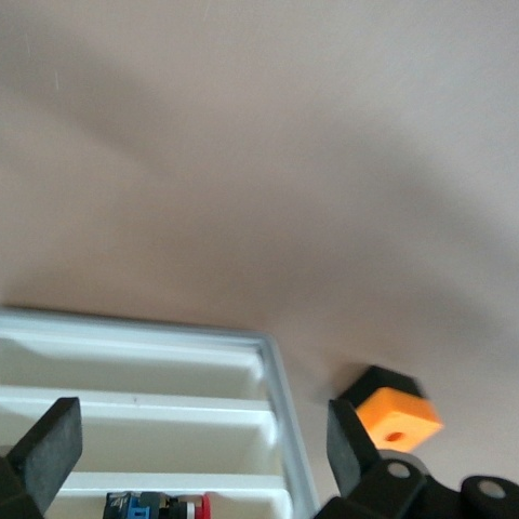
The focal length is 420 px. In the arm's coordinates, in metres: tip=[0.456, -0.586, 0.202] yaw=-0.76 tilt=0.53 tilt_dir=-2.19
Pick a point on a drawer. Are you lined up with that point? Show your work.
Drawer: pixel (120, 427)
Spot straight below the gripper: (193, 190)
Error right in the image ≈ -0.076 m
Error up in the image ≈ -0.174 m
Image right, in the arm's axes = (cos(yaw), sin(yaw)) = (cos(-0.76), sin(-0.76)) = (0.725, -0.689)
Image up, in the arm's axes = (-sin(yaw), cos(yaw)) = (0.689, 0.725)
Move = error right · image right + error up · image up = -0.076 · (0.725, -0.689) + (-0.174) · (0.689, 0.725) = (-0.175, -0.074) m
Target = tip + move = (0.456, -0.586) + (-0.175, -0.074) = (0.281, -0.660) m
Distance to move = √((-0.175)² + (-0.074)²) = 0.190 m
Lined up (within 0.02 m)? 0.190 ≥ 0.02, so no
